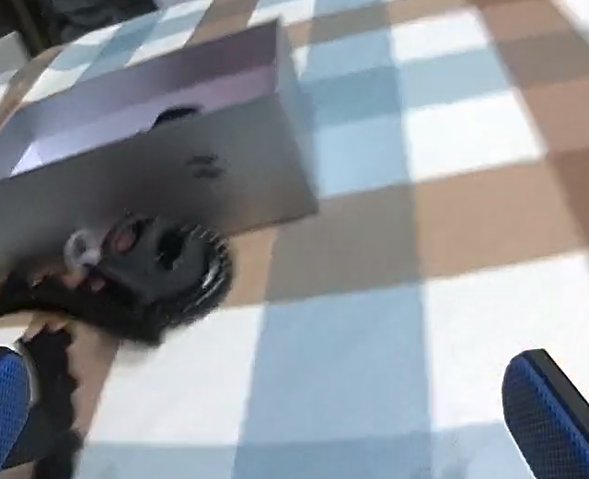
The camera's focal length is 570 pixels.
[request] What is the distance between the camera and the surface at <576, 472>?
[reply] approx. 0.080 m
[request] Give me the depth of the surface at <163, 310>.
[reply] approx. 0.225 m
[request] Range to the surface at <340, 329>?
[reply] approx. 0.207 m
